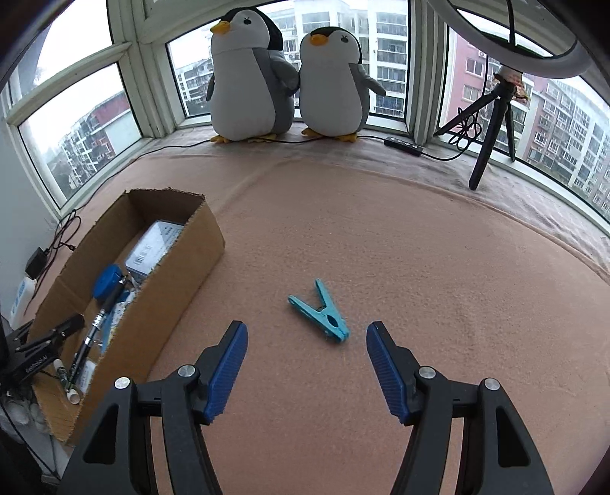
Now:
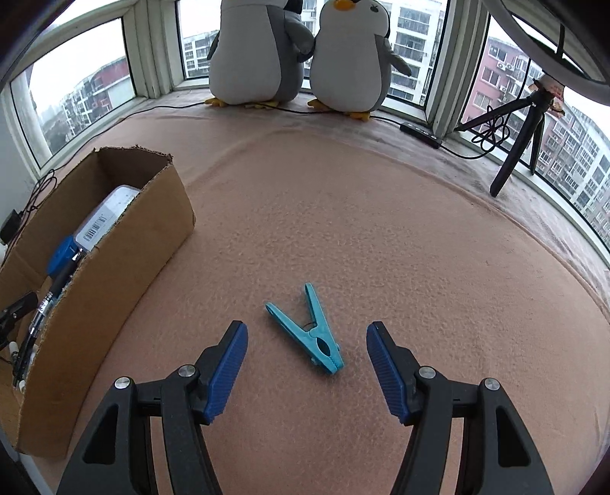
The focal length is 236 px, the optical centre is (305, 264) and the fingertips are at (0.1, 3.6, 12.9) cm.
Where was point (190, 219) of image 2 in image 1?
[221, 242]
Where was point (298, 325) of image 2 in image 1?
[313, 308]
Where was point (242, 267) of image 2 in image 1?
[267, 274]
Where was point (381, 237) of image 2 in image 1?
[372, 239]
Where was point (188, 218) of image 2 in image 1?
[219, 241]
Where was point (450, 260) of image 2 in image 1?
[433, 249]
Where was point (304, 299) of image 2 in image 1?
[316, 291]
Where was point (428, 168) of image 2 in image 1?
[411, 176]
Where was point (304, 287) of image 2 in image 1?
[314, 282]
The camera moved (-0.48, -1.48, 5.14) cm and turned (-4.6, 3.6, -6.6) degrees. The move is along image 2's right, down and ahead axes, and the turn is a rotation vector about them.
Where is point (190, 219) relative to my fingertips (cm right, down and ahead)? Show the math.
In image 1: (221, 242)
Lens distortion: too large to triangulate
Depth ≈ 16.2 cm
Right of the camera ≈ -8.8 cm
Down from the camera ≈ -3.4 cm
From the fingertips = (right, down, depth) - fingertips = (-8.8, -3.4, 16.2) - (0.1, 3.6, 12.9) = (-8.9, -7.0, 3.3) cm
Would the fingertips close on that exact spot? no
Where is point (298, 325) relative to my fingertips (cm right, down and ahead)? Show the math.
In image 1: (313, 308)
Lens distortion: small
With the camera's turn undone = (313, 308) rotated by (4.6, -3.6, 6.6) degrees = (294, 288)
Shift in y = 288 - 325 = -37 px
Pixels from centre = 288 - 264 = 24 px
Depth = (focal length · move down - pixels from centre · move ahead) / shift = (236 · (-1.48) - 24 · 5.14) / (-37) = (-349.28 - 123.36) / (-37) = -472.64 / (-37) = 12.8 cm
Right of the camera = (x - centre x) · depth / focal length = (298 - 305) · 12.8 / 236 = -0.4 cm
Down from the camera = (y - centre y) · depth / focal length = (325 - 264) · 12.8 / 236 = 3.3 cm
From the fingertips = (right, down, depth) - fingertips = (-0.4, 3.3, 12.8) - (0.1, 3.6, 12.9) = (-0.5, -0.3, -0.1) cm
Would the fingertips close on that exact spot? yes
